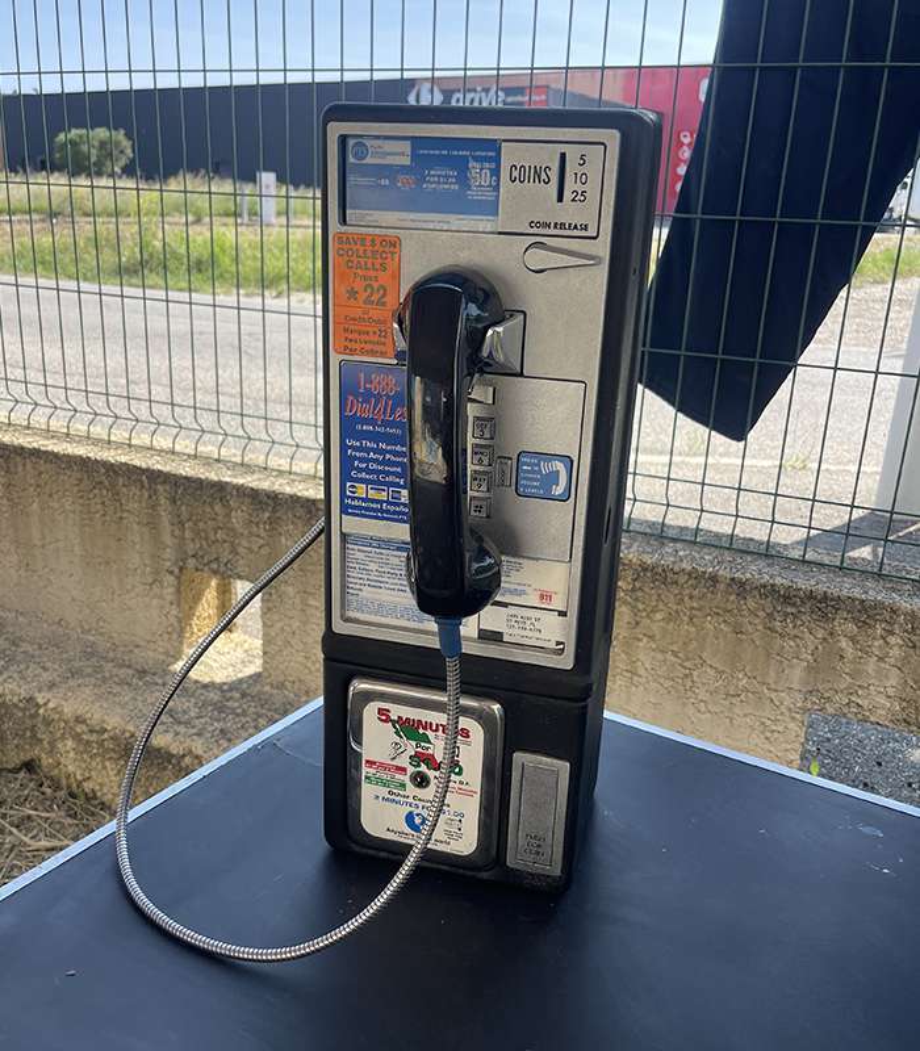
### Does the vintage pay telephone measure wider than 30 cm across?
nope

### In the real world, how long is the black telephone handset? (in cm)
21.9

### Estimate the distance from the camera to the black telephone handset. (in cm)
102.2

### From the image, estimate how long the vintage pay telephone really is. (in cm)
54.8

